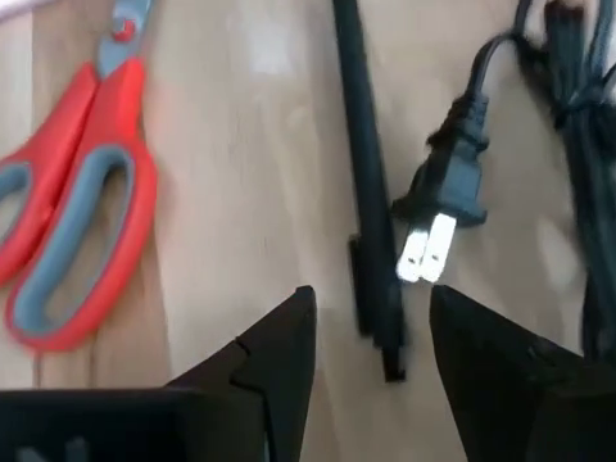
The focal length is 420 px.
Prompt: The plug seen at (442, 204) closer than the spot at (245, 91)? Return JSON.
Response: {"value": true}

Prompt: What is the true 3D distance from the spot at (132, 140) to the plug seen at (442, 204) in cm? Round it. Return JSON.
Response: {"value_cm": 10}

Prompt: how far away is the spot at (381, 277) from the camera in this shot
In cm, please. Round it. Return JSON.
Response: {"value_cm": 12}

